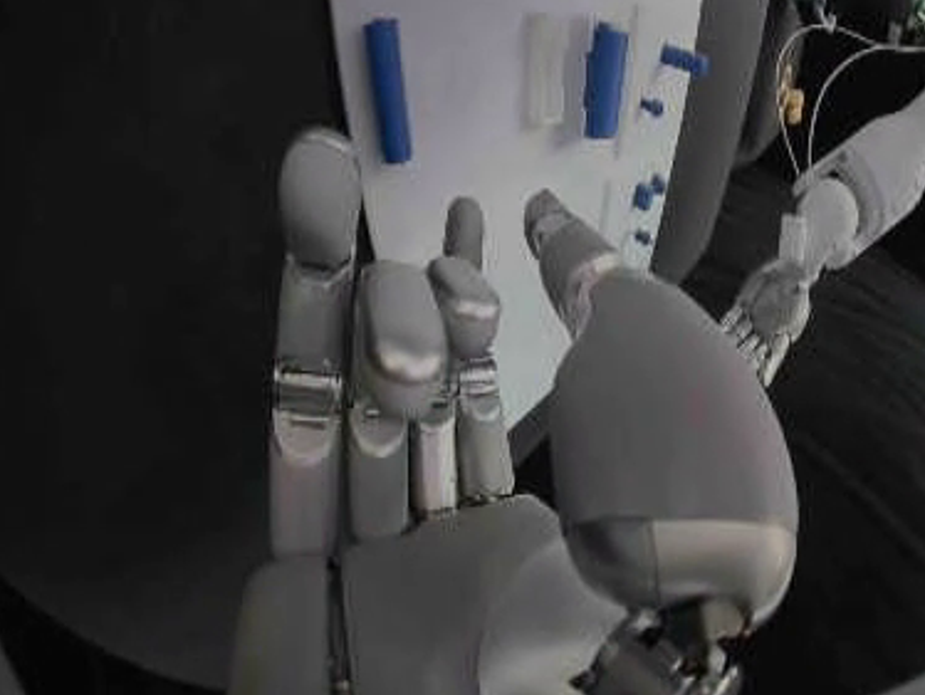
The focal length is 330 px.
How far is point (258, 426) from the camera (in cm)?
15.8
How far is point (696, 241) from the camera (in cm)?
67.1
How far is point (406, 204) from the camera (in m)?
0.17
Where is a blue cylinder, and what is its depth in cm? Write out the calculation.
Position in the image: (382, 35)
Endpoints: (379, 21), (397, 161)
Span in pixels = sqrt((397 - 379)^2 + (161 - 21)^2) = 141 px
Actual span: about 4.8 cm
Distance from the camera = focal length * actual span / span in pixels = 330 * 4.8 / 141 = 11.2 cm
